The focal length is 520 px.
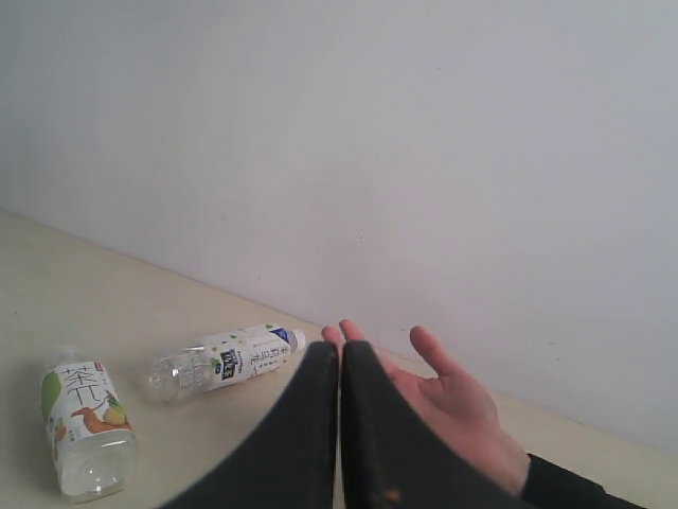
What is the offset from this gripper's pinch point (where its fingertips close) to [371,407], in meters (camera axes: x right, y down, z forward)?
(0.004, -0.005, -0.034)

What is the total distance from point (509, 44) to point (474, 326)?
1.230ft

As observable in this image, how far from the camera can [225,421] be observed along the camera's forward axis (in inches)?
23.28

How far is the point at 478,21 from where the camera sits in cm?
63.4

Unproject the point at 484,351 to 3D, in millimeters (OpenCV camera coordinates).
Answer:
(210, 168, 746)

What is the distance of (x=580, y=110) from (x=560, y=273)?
204 mm

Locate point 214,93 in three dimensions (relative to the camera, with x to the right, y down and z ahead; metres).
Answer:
(-0.186, -0.212, 0.796)

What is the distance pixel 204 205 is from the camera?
2.820 ft

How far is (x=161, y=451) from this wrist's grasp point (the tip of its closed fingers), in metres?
0.488

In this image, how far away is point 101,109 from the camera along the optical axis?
2.900 ft

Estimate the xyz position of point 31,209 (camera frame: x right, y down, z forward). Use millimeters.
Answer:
(-589, -46, 1015)

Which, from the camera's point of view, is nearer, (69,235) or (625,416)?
(625,416)

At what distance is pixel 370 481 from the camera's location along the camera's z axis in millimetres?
67

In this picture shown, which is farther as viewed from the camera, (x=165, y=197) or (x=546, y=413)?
(x=165, y=197)

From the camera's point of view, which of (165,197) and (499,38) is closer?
(499,38)

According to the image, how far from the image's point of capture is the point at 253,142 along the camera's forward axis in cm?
79.4

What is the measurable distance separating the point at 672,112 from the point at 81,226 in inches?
37.05

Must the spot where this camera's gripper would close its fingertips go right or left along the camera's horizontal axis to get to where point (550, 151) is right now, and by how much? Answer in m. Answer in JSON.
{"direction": "right", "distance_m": 0.258}

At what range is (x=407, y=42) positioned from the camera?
671mm

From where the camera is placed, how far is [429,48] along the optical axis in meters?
0.663

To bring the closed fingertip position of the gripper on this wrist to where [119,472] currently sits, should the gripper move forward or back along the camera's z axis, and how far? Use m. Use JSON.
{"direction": "forward", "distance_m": 0.348}

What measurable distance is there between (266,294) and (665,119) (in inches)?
23.60

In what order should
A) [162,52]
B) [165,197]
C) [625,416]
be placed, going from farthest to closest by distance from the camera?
[165,197], [162,52], [625,416]

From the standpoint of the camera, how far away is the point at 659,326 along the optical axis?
0.651 meters

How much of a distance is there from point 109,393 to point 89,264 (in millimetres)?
445

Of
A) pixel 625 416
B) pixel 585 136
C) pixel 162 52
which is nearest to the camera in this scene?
pixel 585 136

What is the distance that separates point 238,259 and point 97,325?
232 millimetres
